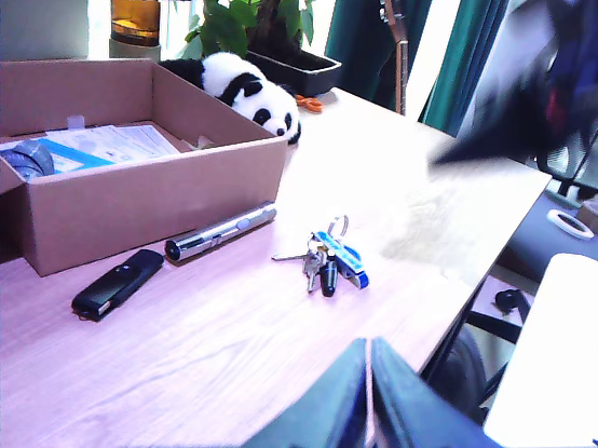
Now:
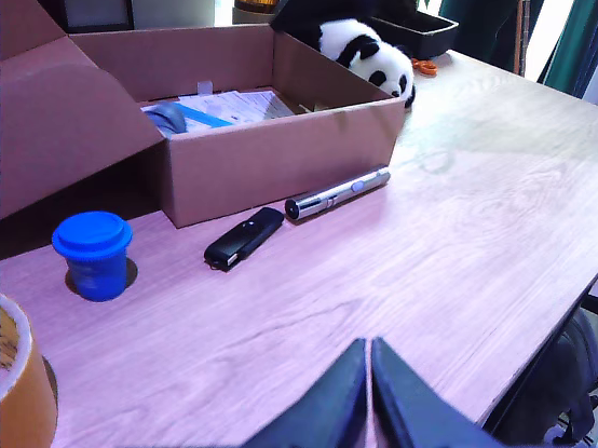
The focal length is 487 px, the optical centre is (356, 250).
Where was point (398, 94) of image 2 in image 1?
[284, 132]
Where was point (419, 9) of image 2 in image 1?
[303, 48]
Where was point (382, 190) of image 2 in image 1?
[269, 227]
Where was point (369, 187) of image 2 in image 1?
[255, 224]
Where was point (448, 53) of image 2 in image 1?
[332, 91]
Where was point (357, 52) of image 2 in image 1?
[241, 89]
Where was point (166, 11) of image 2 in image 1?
[33, 40]
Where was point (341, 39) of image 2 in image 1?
[224, 76]
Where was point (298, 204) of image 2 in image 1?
[179, 245]
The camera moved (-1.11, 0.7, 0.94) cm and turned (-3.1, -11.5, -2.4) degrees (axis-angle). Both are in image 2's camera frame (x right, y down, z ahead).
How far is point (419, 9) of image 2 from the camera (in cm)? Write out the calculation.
Same point in image 1: (303, 48)
Lens distortion: small
With the camera's turn undone = (303, 48) rotated by (3.1, 11.5, 2.4) degrees = (410, 16)
Disparity in x = 410 - 419 = -9 px, too small to triangulate
Depth: about 75.6 cm
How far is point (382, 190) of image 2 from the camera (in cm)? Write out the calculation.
Same point in image 1: (269, 227)
Lens distortion: small
With the camera's turn undone = (269, 227) rotated by (3.1, 11.5, 2.4) degrees = (369, 199)
Disparity in x = 369 - 382 = -13 px
Pixels from centre = 369 - 356 = 13 px
Depth = (focal length * move right - pixels from centre * move ahead) / disparity = (487 * (-1.11) - 13 * 0.94) / (-13) = (-540.57 - 12.22) / (-13) = -552.79 / (-13) = 42.5 cm
